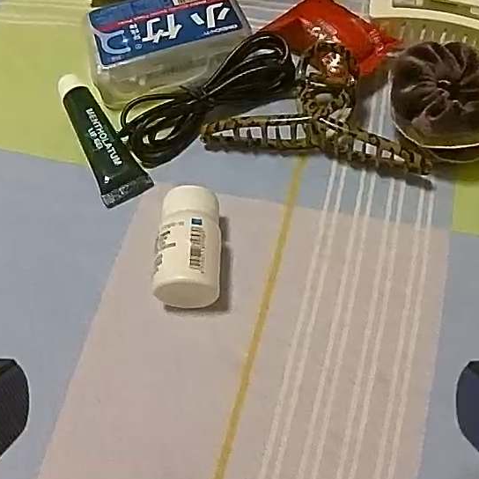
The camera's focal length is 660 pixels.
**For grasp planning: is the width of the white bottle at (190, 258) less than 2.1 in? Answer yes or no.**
yes

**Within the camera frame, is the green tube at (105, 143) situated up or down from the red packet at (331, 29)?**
down

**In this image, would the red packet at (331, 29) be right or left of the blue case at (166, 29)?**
right

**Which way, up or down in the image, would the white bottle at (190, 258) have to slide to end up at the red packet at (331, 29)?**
up

